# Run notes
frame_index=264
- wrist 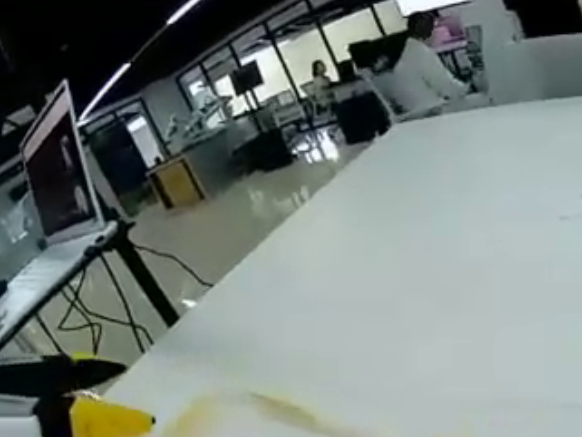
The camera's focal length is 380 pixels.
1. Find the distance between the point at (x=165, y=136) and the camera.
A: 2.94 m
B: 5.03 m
B: 5.03 m
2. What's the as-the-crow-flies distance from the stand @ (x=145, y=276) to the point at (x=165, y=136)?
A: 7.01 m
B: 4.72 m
B: 4.72 m
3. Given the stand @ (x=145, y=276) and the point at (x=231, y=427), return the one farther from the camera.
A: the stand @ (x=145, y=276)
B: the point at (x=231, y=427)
A: the stand @ (x=145, y=276)
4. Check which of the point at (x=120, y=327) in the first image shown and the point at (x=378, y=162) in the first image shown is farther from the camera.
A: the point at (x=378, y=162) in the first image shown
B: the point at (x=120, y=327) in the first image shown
B: the point at (x=120, y=327) in the first image shown
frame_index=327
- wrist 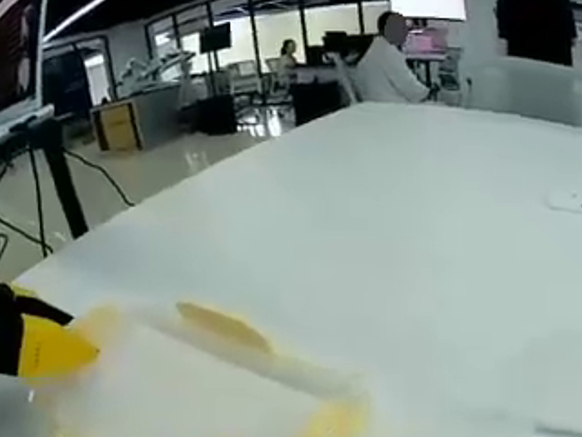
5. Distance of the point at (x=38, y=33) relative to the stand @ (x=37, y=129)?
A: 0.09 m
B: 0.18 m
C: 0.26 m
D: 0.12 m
D: 0.12 m
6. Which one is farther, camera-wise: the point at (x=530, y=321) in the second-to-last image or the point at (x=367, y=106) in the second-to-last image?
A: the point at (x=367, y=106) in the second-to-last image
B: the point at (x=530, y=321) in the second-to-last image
A: the point at (x=367, y=106) in the second-to-last image
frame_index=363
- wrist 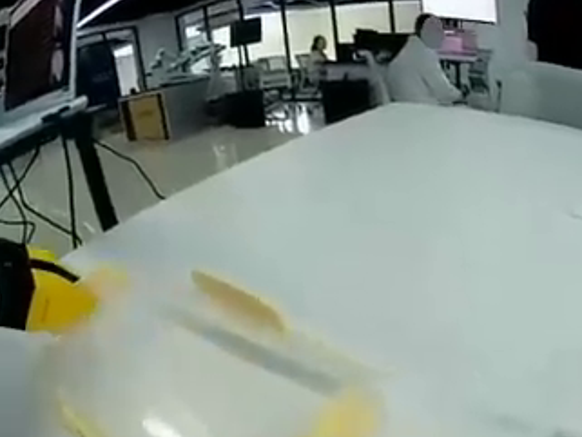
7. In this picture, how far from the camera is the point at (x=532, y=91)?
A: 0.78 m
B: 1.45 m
A: 0.78 m
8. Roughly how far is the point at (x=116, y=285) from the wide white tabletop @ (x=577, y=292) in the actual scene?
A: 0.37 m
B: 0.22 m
A: 0.37 m
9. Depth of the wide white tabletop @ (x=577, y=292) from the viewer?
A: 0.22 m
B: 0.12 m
A: 0.22 m
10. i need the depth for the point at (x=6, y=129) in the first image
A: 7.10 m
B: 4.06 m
B: 4.06 m
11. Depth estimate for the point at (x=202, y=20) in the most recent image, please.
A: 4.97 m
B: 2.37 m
A: 4.97 m
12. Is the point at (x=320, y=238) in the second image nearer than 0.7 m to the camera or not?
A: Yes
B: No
A: Yes
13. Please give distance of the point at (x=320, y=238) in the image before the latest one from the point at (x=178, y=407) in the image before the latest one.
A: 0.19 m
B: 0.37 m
A: 0.19 m
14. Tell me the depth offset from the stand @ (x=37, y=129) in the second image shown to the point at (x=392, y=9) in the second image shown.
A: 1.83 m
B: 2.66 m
A: 1.83 m
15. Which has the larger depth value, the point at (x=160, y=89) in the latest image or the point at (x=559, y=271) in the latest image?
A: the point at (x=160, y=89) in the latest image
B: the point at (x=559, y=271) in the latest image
A: the point at (x=160, y=89) in the latest image
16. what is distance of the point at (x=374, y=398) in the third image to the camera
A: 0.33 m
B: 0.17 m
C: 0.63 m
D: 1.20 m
B: 0.17 m
